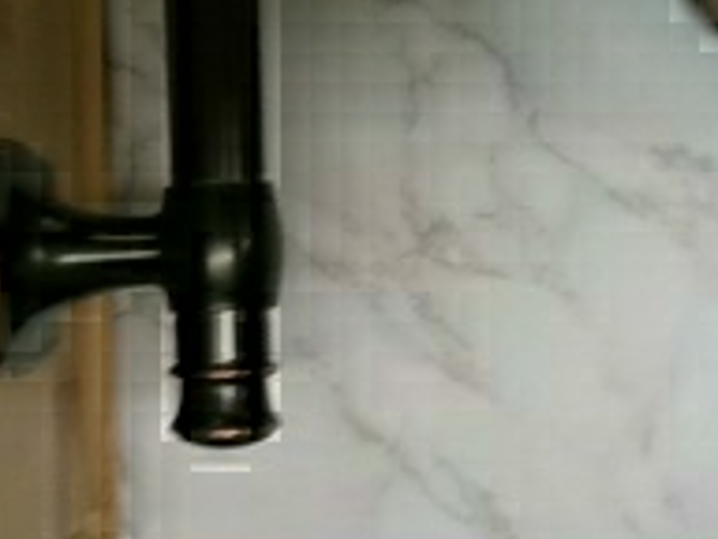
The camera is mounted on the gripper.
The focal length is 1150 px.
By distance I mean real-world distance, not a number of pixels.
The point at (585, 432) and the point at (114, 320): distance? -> 13.7 centimeters
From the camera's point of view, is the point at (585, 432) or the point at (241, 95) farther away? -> The point at (585, 432)
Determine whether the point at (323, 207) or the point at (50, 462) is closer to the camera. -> The point at (50, 462)
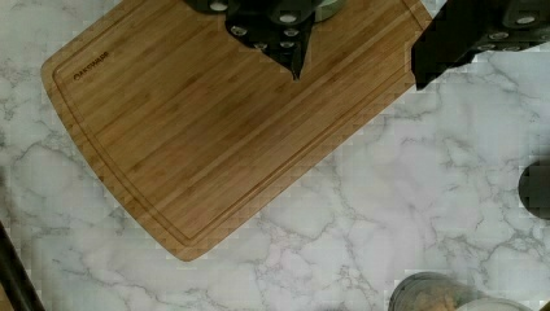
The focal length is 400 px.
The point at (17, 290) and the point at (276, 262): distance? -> 25.6 centimeters
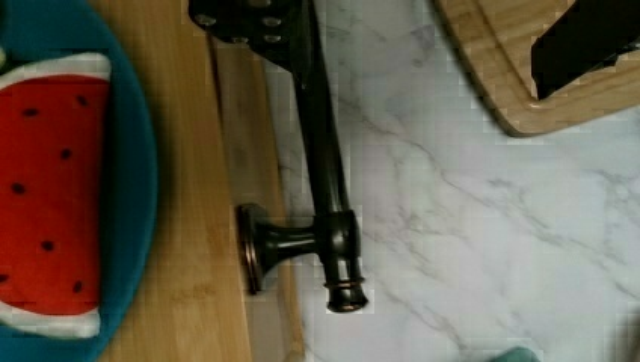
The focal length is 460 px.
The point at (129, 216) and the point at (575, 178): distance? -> 29.7 centimeters
